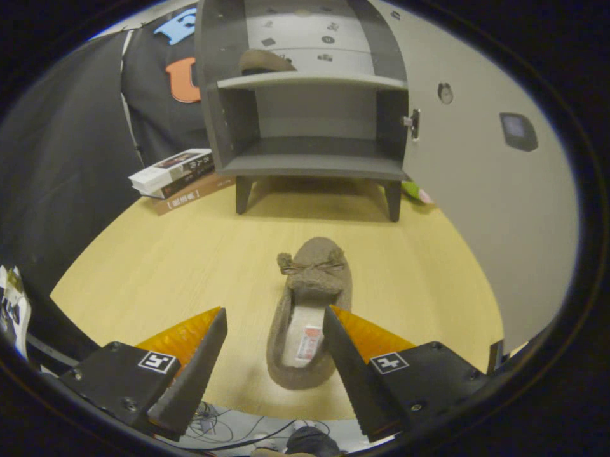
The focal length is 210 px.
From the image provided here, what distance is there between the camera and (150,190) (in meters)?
0.393

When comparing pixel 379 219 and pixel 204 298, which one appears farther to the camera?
pixel 379 219

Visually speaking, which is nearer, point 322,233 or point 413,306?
point 413,306

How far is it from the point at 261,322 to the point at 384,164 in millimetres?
368

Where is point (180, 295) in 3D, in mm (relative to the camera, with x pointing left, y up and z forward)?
(188, -118, 262)

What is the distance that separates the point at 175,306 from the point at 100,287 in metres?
0.214

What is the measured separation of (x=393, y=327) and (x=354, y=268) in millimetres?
125

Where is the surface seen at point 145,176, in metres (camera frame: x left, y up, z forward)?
(0.404, 0.163, 0.409)

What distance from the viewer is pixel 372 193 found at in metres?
0.537

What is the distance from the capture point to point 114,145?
1.799 ft

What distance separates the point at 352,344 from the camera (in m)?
0.097

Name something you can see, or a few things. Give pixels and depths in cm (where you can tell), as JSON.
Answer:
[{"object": "grey shoe cabinet", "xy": [305, 120], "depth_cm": 49.8}, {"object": "brown slipper", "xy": [264, 61]}, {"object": "light wood-grain tabletop", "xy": [166, 266], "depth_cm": 31.3}, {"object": "bow", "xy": [316, 268]}]

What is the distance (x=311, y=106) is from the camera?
470mm

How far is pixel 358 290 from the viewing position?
0.281 m

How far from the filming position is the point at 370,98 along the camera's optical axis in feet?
1.417

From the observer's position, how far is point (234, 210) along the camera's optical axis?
1.545 ft

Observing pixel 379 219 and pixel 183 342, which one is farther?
pixel 379 219

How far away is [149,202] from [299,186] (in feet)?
1.582
